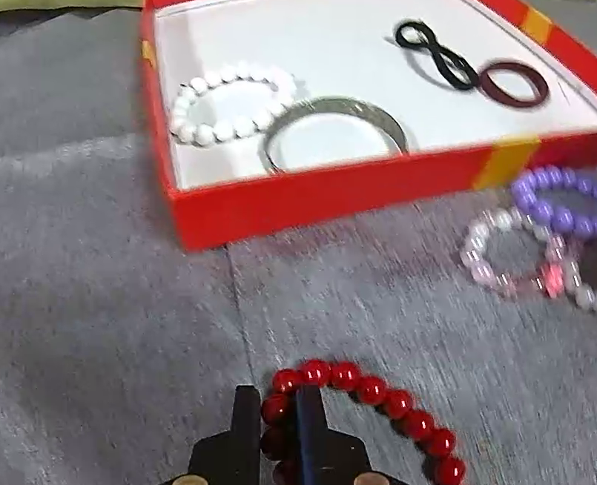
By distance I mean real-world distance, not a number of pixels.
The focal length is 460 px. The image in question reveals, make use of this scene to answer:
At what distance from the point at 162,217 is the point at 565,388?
16.8 centimetres

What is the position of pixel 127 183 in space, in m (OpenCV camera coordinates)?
(-0.078, -0.028, 0.198)

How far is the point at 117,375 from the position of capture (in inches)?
5.36

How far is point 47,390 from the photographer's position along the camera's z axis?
13.1 cm

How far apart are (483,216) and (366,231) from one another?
5.2 centimetres

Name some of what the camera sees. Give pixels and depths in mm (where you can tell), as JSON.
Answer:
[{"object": "white bead bracelet", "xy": [230, 110]}, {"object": "red bead bracelet", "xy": [371, 431]}, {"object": "red box", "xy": [345, 199], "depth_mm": 171}, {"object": "black hair tie", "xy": [437, 58]}, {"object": "maroon hair tie", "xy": [515, 86]}, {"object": "silver bangle", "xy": [334, 133]}]

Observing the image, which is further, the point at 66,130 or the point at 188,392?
the point at 66,130

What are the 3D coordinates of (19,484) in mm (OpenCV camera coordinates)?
(-89, 76, 110)

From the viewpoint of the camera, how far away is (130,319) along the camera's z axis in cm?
15.0

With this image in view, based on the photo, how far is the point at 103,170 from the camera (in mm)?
205

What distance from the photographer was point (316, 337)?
0.481 ft

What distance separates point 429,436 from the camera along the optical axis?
0.12 meters

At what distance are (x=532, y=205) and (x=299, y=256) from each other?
0.329 ft

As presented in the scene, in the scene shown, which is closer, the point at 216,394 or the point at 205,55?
the point at 216,394

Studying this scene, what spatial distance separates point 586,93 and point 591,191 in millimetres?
107

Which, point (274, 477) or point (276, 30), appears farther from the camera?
point (276, 30)

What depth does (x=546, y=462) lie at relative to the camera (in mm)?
117

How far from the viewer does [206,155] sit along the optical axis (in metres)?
0.20
